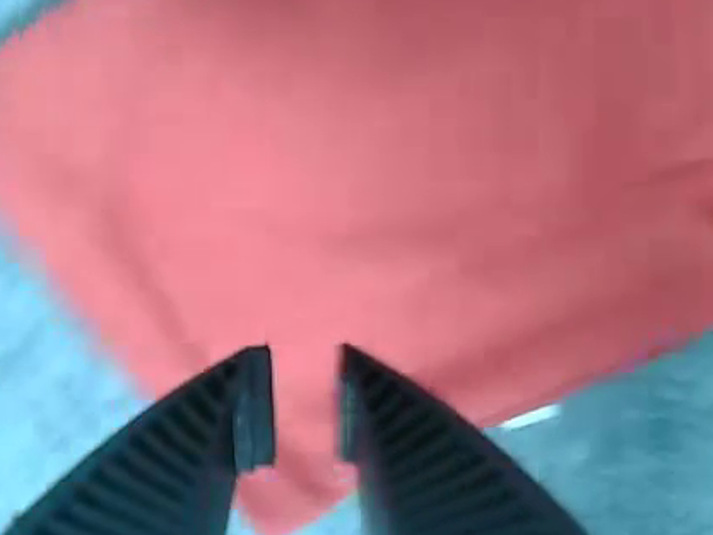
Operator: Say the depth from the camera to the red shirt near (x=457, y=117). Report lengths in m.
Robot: 0.185
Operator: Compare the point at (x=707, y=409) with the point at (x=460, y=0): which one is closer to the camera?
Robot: point at (x=460, y=0)
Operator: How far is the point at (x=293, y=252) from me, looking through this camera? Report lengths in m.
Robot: 0.197
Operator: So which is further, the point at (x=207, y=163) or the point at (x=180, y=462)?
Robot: point at (x=207, y=163)
